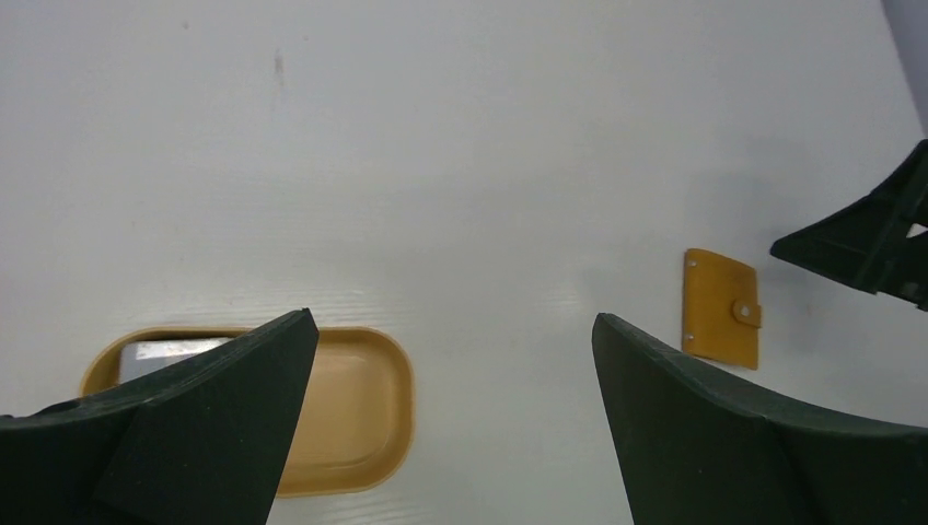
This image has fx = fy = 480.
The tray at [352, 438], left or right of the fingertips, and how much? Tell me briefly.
Around 7.8cm to the left.
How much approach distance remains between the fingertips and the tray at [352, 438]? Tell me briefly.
I'd say 3.4cm.
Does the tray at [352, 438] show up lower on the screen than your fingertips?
Yes.
